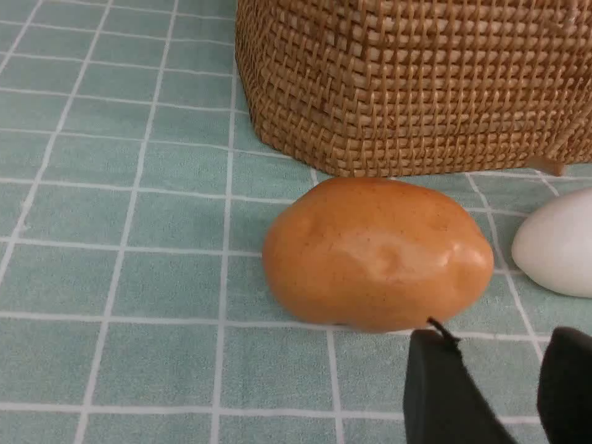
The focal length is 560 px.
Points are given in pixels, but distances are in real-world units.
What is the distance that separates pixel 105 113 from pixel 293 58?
0.399 ft

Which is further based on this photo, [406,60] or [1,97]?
[1,97]

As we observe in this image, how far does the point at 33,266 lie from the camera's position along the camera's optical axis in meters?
0.248

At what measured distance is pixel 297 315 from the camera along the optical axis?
23.0cm

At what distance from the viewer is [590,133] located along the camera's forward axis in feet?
1.100

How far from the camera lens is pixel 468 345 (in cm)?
25.2

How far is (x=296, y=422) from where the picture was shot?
0.709 ft

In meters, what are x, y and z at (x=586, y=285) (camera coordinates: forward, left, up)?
(0.262, -0.134, -0.030)

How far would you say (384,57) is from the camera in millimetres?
267

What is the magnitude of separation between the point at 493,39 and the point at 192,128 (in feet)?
0.563

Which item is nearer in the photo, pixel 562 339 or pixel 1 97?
pixel 562 339

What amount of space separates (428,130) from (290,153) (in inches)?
3.05

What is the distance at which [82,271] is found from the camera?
251 millimetres

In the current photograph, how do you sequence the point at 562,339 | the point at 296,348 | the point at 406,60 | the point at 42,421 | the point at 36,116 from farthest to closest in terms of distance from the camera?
the point at 36,116 → the point at 406,60 → the point at 296,348 → the point at 42,421 → the point at 562,339

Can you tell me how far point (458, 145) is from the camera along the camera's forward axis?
317mm

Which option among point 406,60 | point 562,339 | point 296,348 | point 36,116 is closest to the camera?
point 562,339

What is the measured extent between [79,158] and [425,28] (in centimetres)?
19.0

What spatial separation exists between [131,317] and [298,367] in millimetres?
75

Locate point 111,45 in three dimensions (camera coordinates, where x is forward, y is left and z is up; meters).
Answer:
(0.384, 0.127, 0.122)

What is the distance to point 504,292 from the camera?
27.8 cm

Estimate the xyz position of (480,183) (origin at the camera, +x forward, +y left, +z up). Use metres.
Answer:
(0.334, -0.109, 0.023)

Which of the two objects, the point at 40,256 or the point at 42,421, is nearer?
the point at 42,421

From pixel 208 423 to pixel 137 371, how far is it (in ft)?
0.118
